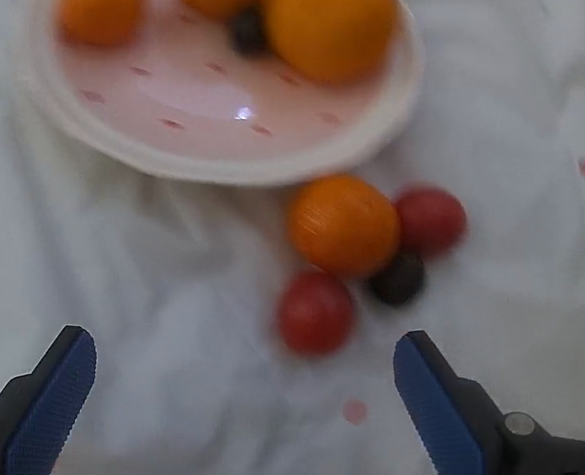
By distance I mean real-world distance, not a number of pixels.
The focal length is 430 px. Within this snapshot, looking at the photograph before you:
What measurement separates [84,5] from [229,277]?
5.35 inches

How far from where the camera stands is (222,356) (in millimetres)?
155

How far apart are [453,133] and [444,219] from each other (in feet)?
0.190

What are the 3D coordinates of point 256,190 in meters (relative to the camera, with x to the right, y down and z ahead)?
(-0.015, -0.020, 0.178)

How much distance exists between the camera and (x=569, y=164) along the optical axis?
21.8 centimetres

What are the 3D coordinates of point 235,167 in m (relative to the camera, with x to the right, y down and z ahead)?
(-0.021, -0.025, 0.156)

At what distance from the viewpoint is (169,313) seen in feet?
0.509

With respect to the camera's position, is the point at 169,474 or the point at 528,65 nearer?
the point at 169,474

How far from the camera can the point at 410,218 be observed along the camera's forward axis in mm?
173

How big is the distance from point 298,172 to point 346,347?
7.1 cm

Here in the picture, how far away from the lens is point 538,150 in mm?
215

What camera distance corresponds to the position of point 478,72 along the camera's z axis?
0.221 m

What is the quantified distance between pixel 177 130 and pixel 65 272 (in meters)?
0.077

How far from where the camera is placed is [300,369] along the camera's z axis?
16.3 centimetres

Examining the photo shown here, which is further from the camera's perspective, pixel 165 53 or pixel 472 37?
pixel 472 37

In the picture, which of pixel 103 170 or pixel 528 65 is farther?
pixel 528 65

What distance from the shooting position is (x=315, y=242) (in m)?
0.155

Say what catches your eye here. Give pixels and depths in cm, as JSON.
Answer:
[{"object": "red tomato", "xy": [431, 221], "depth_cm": 17.3}, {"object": "dark grape", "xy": [396, 279], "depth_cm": 17.1}, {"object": "plate", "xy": [115, 134], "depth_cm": 15.2}, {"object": "loose orange", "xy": [343, 225], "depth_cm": 15.4}, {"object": "dark berry", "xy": [246, 31], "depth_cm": 18.8}, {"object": "white cloth", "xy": [170, 435], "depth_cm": 14.0}]
